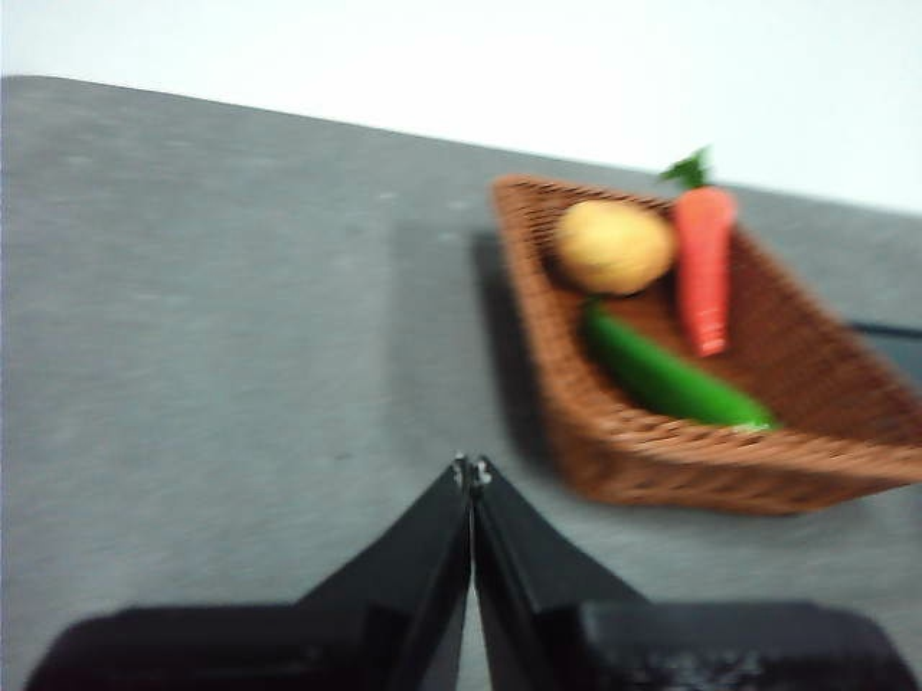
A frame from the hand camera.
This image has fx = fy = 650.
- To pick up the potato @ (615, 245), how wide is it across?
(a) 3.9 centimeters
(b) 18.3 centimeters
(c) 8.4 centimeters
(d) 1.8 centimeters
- c
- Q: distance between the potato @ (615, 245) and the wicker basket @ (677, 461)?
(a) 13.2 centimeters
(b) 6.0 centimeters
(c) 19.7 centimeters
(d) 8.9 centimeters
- c
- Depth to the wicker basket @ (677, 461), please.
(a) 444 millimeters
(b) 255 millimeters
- b
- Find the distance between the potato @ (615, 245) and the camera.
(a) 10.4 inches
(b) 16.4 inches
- b
